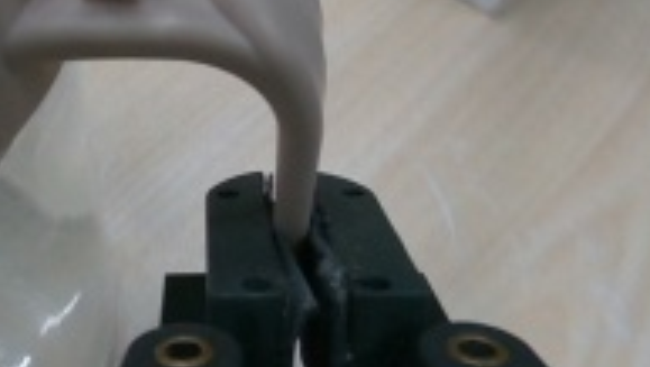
From the camera's viewpoint, is the point at (x=638, y=136) closer in than the point at (x=446, y=217)?
A) Yes
B) No
B
Quick one: depth of the point at (x=463, y=297)?
A) 34 millimetres
B) 154 millimetres
C) 73 millimetres
B
So how far away from us is the point at (x=341, y=244) in this picture?
A) 52 millimetres
B) 255 millimetres
C) 88 millimetres
D) 150 millimetres
C
For my depth test, please say which of the point at (x=213, y=358) and the point at (x=496, y=207) is the farther object.
A) the point at (x=496, y=207)
B) the point at (x=213, y=358)
A
From the camera, how far is the point at (x=614, y=1)?
A) 225 millimetres
B) 416 millimetres
A
Distance, the point at (x=638, y=136) to the point at (x=463, y=297)?
A) 71 millimetres
B) 16 millimetres
C) 34 millimetres
A
